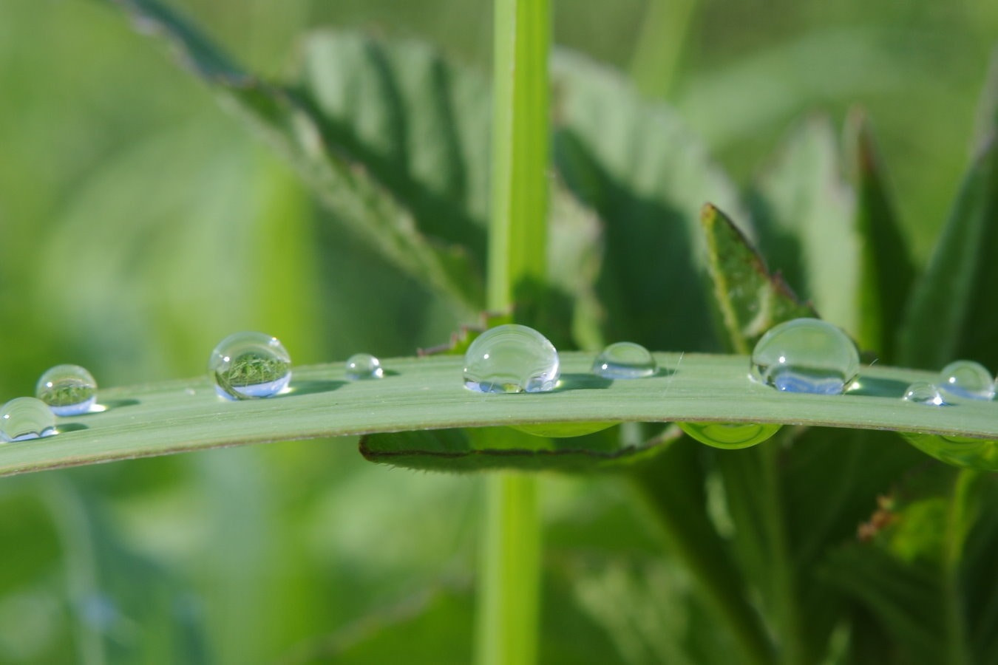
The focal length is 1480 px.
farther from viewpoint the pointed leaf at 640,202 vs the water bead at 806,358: The pointed leaf
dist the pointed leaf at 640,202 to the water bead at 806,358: 21 millimetres
